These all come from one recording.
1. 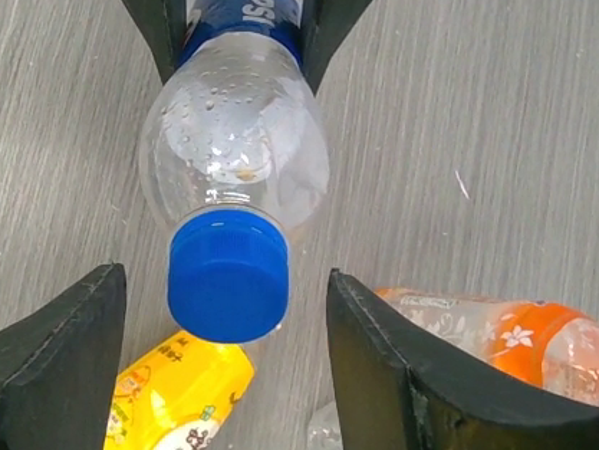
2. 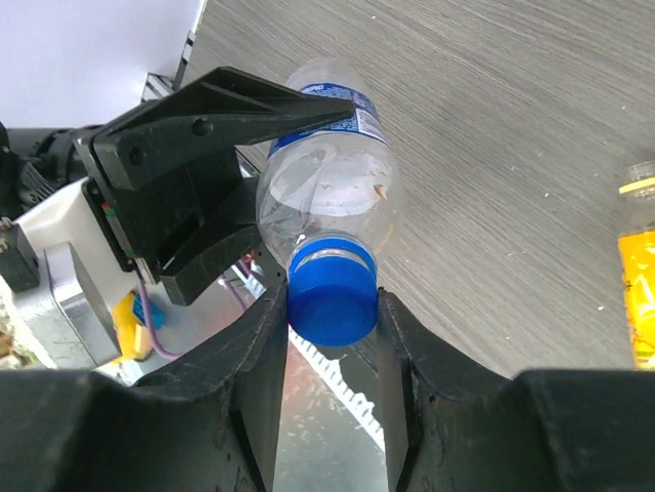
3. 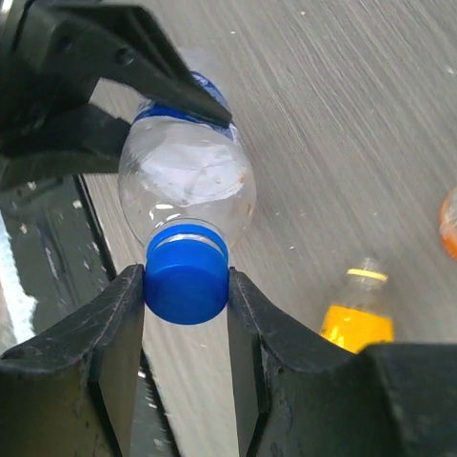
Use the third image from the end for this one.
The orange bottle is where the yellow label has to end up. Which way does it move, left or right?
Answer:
Right
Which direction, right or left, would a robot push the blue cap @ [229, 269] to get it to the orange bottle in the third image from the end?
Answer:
Right
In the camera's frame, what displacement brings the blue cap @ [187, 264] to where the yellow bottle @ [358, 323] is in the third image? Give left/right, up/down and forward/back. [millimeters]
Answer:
126mm right; 60mm down; 184mm forward
